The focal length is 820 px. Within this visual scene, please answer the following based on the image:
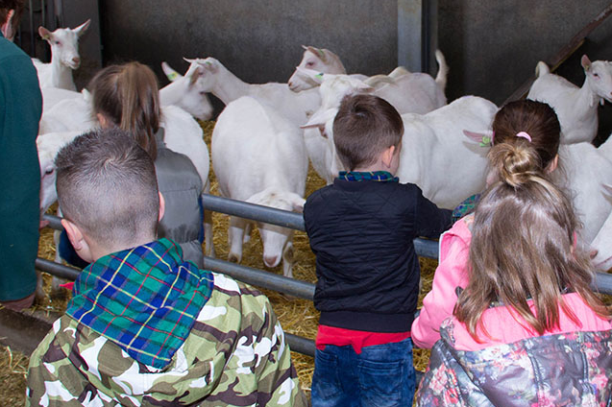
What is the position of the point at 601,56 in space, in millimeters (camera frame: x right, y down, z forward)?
(3068, -1528, 8619)

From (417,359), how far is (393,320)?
5.10 feet

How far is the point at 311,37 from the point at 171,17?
8.37 feet

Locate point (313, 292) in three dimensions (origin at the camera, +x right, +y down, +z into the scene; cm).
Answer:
(3, 39, 357)

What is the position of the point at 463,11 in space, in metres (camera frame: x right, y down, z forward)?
(1.74, -2.12, 9.19)

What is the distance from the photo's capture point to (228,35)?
1126 cm

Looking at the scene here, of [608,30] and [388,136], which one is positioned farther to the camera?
[608,30]

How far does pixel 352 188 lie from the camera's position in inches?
107

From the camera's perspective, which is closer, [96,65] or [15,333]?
[15,333]

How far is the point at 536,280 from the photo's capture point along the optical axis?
6.29 ft

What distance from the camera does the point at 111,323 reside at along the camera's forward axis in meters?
1.67

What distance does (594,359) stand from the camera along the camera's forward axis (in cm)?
187

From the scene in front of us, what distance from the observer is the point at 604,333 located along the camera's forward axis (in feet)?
6.25

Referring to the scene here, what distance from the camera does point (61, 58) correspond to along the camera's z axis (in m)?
8.64

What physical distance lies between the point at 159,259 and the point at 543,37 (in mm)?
7865

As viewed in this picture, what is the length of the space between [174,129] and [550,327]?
3.93 metres

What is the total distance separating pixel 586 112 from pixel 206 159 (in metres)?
3.84

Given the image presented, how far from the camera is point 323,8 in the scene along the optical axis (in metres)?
10.2

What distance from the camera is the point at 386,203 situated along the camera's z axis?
2683 millimetres

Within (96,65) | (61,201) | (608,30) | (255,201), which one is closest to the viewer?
(61,201)

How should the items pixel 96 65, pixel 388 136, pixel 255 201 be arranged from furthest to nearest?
pixel 96 65
pixel 255 201
pixel 388 136

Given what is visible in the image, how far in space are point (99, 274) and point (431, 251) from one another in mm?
1571

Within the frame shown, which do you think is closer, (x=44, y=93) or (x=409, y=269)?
(x=409, y=269)
